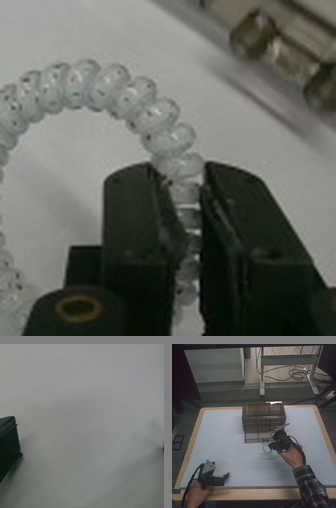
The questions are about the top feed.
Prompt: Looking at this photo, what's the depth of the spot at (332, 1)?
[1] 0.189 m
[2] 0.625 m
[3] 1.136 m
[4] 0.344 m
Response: 1

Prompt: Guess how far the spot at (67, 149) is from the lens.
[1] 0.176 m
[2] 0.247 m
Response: 1

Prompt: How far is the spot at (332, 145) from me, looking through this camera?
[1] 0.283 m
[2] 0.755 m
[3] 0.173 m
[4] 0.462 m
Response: 3

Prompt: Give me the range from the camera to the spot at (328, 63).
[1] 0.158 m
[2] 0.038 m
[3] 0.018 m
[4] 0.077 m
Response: 1

